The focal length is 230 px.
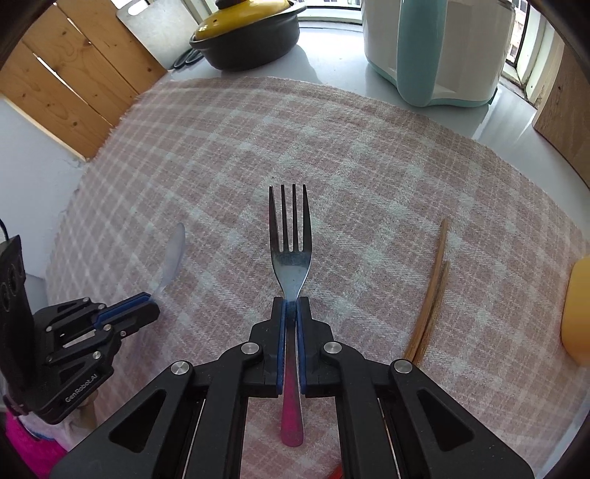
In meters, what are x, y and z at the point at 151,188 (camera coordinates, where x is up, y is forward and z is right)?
(0.065, 0.219, -0.159)

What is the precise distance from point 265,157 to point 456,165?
6.53 inches

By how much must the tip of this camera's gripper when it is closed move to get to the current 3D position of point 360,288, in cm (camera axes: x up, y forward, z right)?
(0.8, 1.1, 4.4)

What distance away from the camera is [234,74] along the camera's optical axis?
10.01 inches

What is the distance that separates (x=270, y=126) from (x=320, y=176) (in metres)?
0.080

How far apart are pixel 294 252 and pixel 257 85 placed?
224 mm

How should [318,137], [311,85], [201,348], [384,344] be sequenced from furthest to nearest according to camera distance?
[311,85] > [318,137] > [201,348] > [384,344]

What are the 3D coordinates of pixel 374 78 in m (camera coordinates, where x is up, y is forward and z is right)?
(0.188, 0.193, 0.094)

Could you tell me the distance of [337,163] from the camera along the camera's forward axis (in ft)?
0.555

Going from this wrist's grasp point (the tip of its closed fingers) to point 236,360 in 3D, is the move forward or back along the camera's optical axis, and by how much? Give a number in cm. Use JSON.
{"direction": "back", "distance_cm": 5.8}

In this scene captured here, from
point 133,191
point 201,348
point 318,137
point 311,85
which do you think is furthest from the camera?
point 133,191

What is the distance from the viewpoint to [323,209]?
0.529 ft

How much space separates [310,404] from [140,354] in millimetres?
166

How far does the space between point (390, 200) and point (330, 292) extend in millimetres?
78

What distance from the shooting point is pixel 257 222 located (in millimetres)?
171

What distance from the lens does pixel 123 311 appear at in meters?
0.135

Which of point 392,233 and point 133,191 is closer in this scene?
point 392,233

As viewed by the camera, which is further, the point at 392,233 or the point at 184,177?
the point at 184,177

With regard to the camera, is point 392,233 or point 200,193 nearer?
point 392,233

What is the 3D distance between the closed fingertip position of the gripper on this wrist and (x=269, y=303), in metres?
0.028

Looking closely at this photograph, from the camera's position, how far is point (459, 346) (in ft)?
0.363

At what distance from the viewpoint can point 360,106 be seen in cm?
18.0

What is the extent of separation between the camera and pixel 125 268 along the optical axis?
0.199 metres

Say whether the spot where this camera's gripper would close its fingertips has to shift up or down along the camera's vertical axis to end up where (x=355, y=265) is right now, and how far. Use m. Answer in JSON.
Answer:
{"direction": "up", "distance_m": 0.023}

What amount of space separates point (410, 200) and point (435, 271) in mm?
54

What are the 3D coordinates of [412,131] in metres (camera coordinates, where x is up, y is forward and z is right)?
(0.100, 0.161, 0.107)

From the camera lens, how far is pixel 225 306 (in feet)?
0.524
